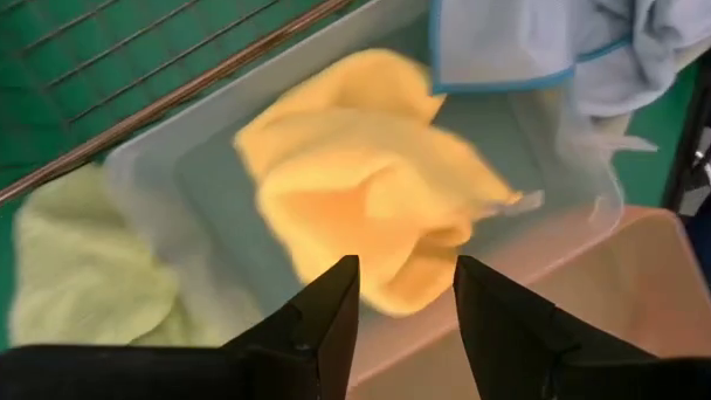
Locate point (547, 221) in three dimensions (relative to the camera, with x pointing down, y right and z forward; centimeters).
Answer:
(1.6, 14.3, 27.8)

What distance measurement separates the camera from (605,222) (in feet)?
0.769

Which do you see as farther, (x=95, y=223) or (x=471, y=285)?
(x=95, y=223)

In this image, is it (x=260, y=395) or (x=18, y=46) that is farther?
(x=18, y=46)

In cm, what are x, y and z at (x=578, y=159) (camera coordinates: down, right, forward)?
(-2.7, 15.0, 25.1)

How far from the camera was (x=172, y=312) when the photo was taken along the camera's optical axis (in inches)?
10.02

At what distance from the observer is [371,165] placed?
19.3 centimetres

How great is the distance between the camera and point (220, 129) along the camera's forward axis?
0.263 metres

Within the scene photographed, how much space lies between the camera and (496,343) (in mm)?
76

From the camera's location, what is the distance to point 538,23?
0.666 ft

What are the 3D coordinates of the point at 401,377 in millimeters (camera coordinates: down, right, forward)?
(141, 37, 297)

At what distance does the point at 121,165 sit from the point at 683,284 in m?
0.363

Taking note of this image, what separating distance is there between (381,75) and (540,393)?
8.25 inches

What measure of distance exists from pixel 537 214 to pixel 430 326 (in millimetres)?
125

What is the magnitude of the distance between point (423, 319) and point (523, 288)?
18.1 cm

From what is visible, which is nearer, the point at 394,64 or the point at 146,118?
the point at 146,118

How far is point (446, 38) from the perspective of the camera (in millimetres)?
225

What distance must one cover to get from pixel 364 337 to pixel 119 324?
0.542 feet

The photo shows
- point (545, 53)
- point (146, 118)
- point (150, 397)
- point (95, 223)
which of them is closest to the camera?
point (150, 397)

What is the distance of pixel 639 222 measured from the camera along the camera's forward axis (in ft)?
0.779

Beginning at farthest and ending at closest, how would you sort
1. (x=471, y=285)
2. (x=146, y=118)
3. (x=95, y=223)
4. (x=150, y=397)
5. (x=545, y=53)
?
(x=95, y=223) > (x=545, y=53) > (x=146, y=118) > (x=471, y=285) > (x=150, y=397)

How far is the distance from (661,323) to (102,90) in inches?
16.98

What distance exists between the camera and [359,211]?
20.2cm
